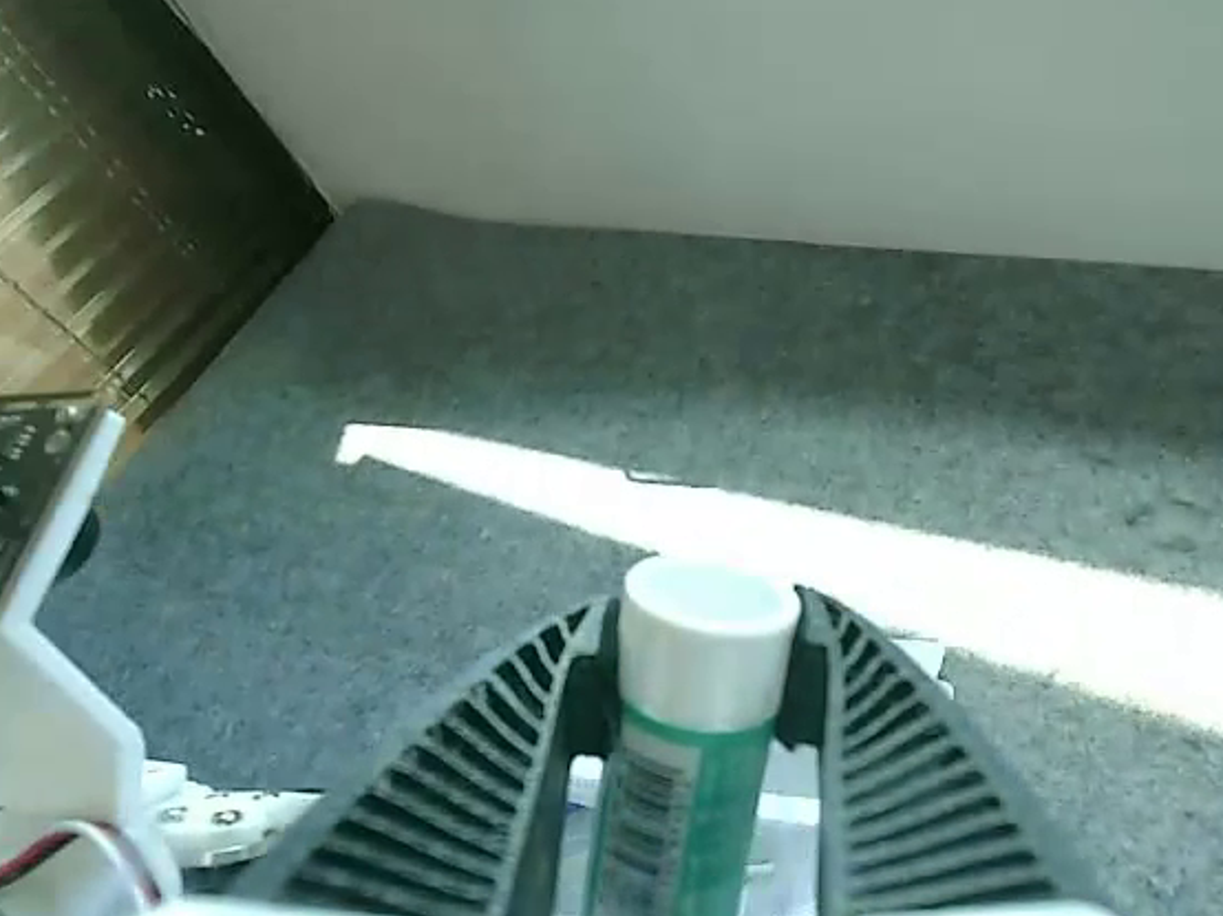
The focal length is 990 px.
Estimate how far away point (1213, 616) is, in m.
0.37
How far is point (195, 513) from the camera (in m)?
0.59
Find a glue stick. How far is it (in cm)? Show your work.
Pixel: (703, 627)
Edges: (610, 758), (761, 783)
Size in pixels = √((761 − 610)² + (783 − 758)²) = 153 px
True size ≈ 1.9 cm
Distance = focal length × true size ÷ size in pixels = 990 × 1.9 ÷ 153 = 12.3 cm
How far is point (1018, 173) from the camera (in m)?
0.47
